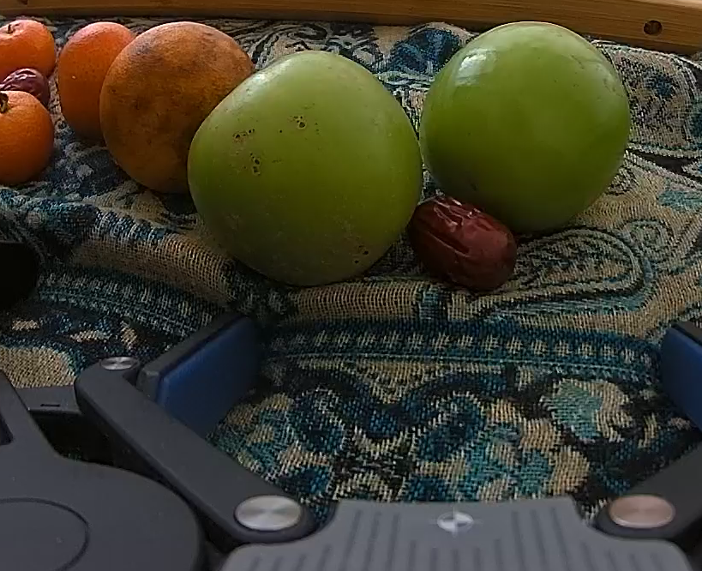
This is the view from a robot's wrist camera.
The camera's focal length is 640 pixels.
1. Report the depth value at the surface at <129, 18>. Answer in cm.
Depth: 28.4 cm.
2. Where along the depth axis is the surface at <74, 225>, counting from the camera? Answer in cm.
It's roughly 16.7 cm from the lens.
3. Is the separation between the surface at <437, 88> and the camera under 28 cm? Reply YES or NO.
YES.
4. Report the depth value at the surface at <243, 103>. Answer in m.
The depth is 0.139 m.
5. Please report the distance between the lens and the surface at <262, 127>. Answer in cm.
Somewhere near 13.5 cm.
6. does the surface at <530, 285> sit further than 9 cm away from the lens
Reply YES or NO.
YES.
